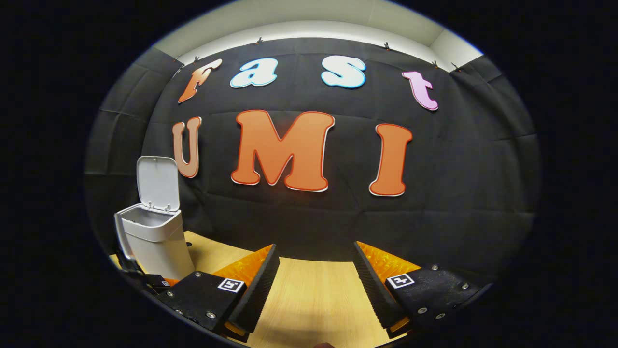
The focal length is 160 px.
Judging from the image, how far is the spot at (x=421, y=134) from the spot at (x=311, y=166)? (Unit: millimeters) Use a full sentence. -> The vector from the spot at (x=421, y=134) to the spot at (x=311, y=166) has a length of 514 millimeters.
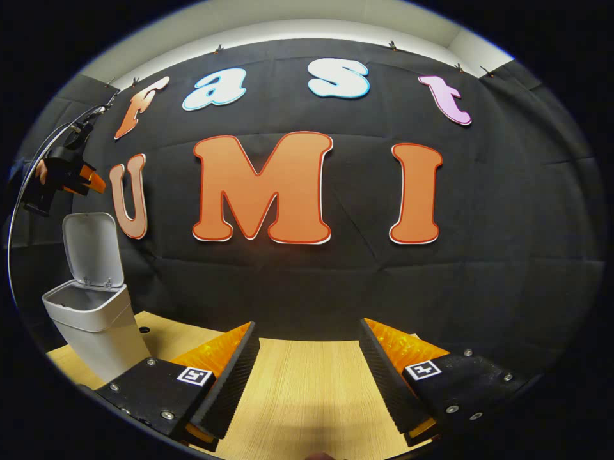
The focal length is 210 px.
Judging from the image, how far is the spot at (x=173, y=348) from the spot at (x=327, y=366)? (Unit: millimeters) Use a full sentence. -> The vector from the spot at (x=173, y=348) to the spot at (x=327, y=366) has a length of 492 millimeters.
